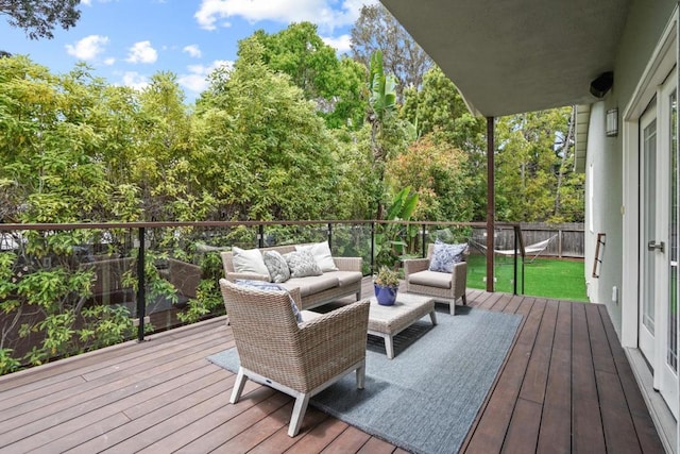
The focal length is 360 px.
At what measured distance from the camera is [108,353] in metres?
3.07

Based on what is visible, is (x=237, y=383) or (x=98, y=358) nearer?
(x=237, y=383)

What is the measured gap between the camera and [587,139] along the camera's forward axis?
8.00m

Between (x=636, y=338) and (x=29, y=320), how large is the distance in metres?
4.99

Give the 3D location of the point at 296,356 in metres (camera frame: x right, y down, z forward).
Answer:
(-0.24, 0.72, 1.99)

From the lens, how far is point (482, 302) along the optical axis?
196 inches

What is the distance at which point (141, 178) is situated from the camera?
5129 mm

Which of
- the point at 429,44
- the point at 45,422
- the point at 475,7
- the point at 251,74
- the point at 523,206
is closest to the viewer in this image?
the point at 45,422

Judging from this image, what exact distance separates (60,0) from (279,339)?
35.4 ft

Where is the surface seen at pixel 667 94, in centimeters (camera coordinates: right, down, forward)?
(205, -83, 223)

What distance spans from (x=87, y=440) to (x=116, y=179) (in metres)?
3.91

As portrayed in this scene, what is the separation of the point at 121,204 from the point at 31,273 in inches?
87.4

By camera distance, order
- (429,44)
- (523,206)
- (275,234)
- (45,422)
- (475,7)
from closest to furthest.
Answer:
(45,422) < (475,7) < (429,44) < (275,234) < (523,206)

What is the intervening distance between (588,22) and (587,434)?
3.01 m

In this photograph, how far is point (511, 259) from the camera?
624 cm

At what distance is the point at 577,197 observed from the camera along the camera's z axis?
14.2m

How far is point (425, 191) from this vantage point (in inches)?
373

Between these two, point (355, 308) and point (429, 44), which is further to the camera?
point (429, 44)

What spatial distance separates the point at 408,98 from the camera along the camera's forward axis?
13.8 m

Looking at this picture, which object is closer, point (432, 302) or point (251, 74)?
point (432, 302)

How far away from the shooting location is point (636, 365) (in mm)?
2764

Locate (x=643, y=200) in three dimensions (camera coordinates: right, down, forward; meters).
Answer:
(2.49, -0.22, 2.92)

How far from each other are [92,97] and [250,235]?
2711 mm
